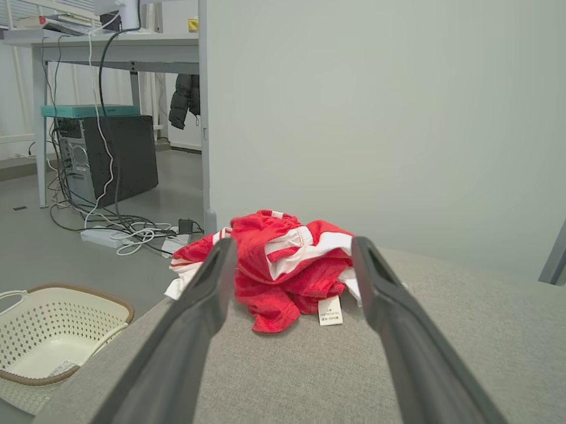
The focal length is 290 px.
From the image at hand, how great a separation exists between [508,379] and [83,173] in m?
1.811

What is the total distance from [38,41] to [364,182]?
1.364 meters

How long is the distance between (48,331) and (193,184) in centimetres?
160.1

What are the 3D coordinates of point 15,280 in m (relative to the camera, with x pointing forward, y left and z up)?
(1.011, 0.907, -0.232)

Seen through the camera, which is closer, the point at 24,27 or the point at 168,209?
the point at 24,27

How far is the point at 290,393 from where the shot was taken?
9.75 inches

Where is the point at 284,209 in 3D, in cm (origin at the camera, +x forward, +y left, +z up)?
(88.8, -0.5, 0.6)

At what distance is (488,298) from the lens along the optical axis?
366 mm

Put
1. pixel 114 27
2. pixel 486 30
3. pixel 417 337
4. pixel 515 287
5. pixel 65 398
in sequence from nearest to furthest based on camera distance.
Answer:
pixel 417 337 → pixel 65 398 → pixel 515 287 → pixel 486 30 → pixel 114 27

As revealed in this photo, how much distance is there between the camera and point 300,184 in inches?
33.26

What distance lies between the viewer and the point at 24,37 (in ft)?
3.824

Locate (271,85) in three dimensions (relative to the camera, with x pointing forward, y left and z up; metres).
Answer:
(0.779, 0.031, 0.342)

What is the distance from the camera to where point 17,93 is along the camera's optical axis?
2.069 m

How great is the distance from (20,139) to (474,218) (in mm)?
2869

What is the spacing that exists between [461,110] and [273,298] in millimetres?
616

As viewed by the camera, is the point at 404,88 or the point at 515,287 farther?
the point at 404,88

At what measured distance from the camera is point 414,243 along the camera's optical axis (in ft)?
2.527

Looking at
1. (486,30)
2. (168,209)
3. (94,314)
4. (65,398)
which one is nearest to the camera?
(65,398)

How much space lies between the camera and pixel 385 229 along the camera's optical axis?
0.789 m

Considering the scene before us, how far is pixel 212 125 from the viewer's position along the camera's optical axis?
887 millimetres

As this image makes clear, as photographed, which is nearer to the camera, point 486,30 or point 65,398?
point 65,398

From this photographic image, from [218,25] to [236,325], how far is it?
0.785 meters

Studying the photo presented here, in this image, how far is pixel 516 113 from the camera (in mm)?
594
